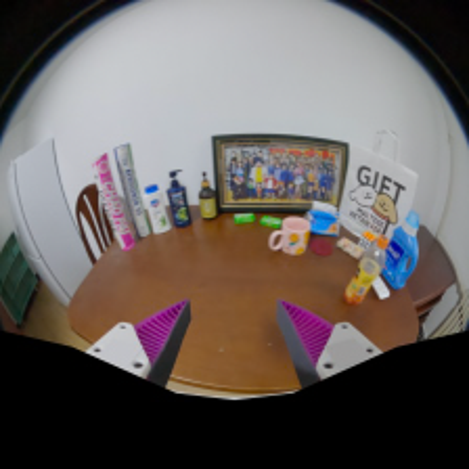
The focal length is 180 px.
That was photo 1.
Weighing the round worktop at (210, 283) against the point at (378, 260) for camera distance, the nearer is the point at (378, 260).
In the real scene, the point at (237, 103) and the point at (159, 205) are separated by 55.8cm, point to point.
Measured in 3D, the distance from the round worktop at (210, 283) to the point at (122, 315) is 28.4cm.
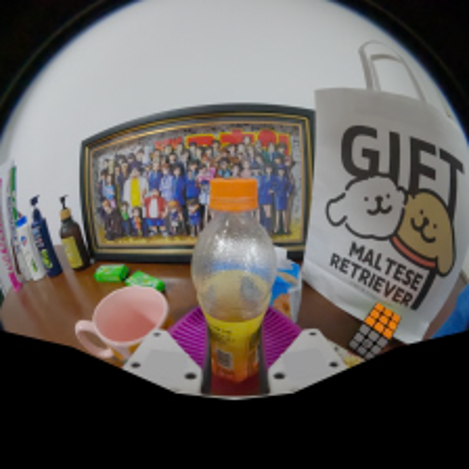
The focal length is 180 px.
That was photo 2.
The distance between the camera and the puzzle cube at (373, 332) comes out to 15.1cm.
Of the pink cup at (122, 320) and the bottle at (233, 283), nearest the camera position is the bottle.
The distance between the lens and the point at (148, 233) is 40.3cm.
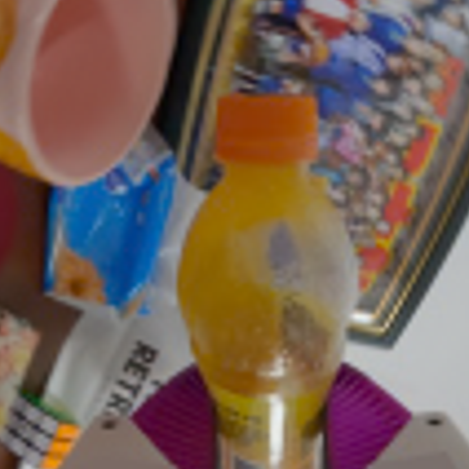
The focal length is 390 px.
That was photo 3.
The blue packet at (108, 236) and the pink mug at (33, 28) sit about 20.5cm from each other.
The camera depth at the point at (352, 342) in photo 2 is 17.9cm.
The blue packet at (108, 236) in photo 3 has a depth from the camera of 27.6cm.
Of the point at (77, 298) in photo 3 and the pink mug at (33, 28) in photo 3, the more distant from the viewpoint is the point at (77, 298) in photo 3.
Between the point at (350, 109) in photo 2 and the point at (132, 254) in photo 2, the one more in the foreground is the point at (350, 109) in photo 2.
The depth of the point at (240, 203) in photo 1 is 83.1cm.
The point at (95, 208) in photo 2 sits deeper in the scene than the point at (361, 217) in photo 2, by 17.1cm.
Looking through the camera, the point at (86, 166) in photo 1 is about 86.2cm away.
